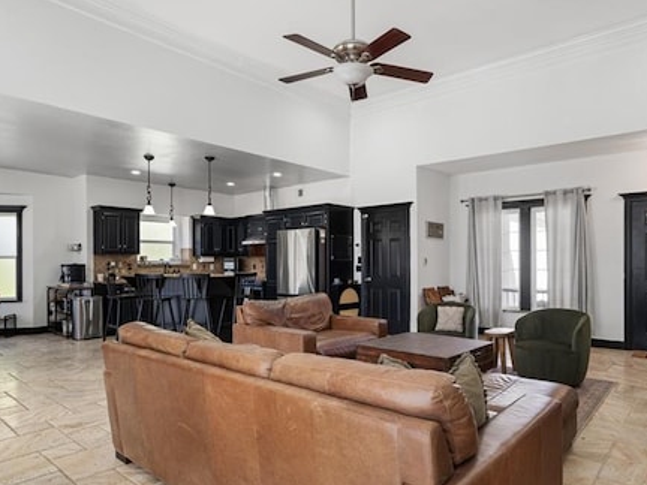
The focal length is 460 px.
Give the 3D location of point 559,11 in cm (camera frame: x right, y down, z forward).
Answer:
(255, -249, 475)

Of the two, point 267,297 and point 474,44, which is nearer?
point 474,44

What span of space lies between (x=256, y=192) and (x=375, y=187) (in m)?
3.24

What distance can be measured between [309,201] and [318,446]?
7379 mm

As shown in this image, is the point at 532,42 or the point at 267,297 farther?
the point at 267,297

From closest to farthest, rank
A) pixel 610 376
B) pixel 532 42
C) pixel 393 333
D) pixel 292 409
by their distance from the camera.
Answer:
pixel 292 409
pixel 610 376
pixel 532 42
pixel 393 333

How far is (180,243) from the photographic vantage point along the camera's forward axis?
10516mm

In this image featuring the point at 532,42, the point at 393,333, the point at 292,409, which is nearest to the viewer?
the point at 292,409

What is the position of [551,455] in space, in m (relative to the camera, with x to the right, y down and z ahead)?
(1.02, 0.95, 1.91)

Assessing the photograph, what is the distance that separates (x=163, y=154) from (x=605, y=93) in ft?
19.3

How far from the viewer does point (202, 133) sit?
5988 mm

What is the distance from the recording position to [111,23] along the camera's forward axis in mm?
5121

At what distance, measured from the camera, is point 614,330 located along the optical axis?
6006 millimetres

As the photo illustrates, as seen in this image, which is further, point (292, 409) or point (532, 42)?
point (532, 42)

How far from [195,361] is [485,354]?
272cm

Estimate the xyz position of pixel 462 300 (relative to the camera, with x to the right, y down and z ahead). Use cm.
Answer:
(226, 94, 714)

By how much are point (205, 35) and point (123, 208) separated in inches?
183

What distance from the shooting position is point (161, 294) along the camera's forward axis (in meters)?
7.57

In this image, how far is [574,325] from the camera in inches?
163

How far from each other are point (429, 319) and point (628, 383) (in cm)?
222

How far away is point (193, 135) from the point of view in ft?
19.3

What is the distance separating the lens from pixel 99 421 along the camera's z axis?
12.8 ft

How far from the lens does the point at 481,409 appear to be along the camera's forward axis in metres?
1.77
